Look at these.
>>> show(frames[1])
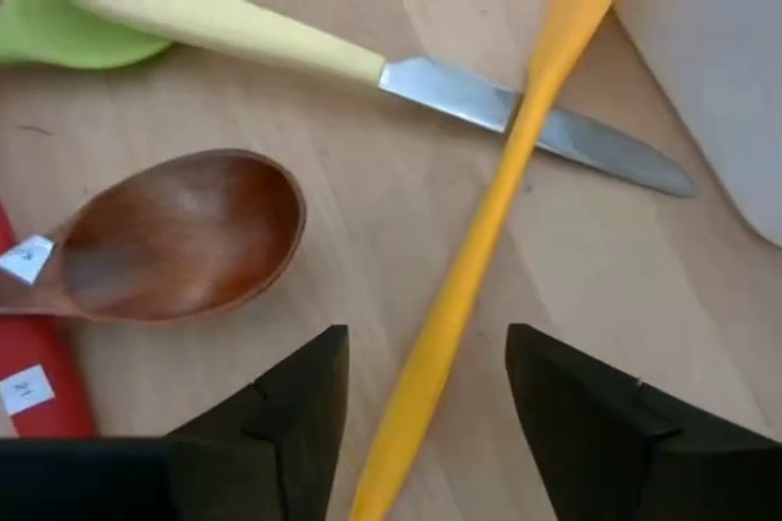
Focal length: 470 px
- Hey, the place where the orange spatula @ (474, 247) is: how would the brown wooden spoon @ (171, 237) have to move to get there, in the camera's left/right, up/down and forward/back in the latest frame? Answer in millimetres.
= 79 right, 2 down, 16 forward
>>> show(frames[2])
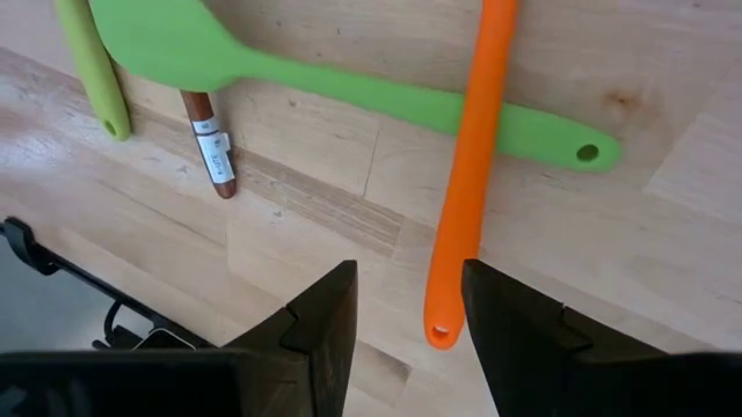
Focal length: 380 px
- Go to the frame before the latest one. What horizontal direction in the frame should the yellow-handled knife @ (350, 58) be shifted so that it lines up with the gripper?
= right
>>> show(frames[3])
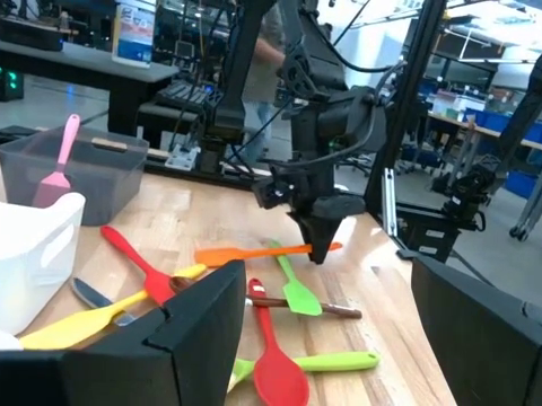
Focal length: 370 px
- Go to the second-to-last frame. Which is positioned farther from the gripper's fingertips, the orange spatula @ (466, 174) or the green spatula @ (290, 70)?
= green spatula
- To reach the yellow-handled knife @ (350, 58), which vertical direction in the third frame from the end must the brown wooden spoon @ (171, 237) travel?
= up
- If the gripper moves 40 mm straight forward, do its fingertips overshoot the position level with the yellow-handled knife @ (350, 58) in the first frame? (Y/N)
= N
